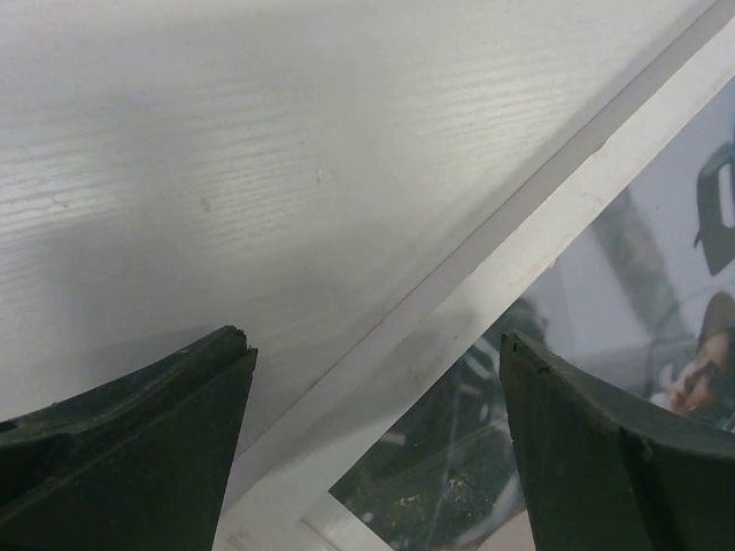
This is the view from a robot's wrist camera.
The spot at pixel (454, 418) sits 19 centimeters from the camera.
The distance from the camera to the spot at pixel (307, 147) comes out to 15 centimeters.
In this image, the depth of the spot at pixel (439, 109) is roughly 17 centimeters.
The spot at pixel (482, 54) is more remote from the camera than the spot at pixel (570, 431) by 8 centimeters.
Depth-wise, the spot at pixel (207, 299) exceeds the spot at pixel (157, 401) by 6 centimeters.
